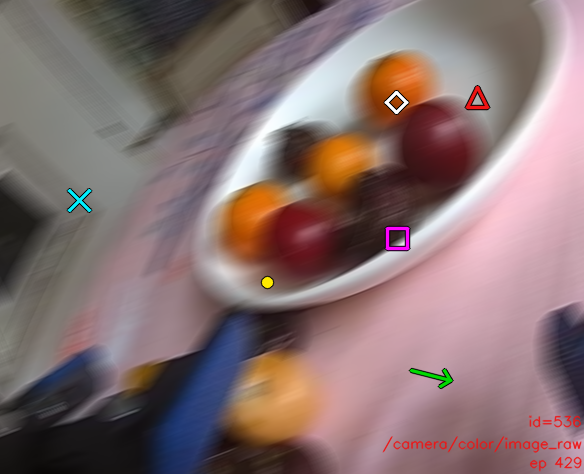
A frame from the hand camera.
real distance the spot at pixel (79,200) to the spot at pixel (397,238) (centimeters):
145.7
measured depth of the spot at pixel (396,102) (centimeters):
24.5
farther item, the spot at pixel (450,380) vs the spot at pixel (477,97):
spot at pixel (477,97)
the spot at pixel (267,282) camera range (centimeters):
25.5
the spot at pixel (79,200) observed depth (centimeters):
141.6
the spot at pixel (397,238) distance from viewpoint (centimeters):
18.5
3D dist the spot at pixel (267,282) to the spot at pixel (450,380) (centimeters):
12.6
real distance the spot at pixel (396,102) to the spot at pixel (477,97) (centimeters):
4.6
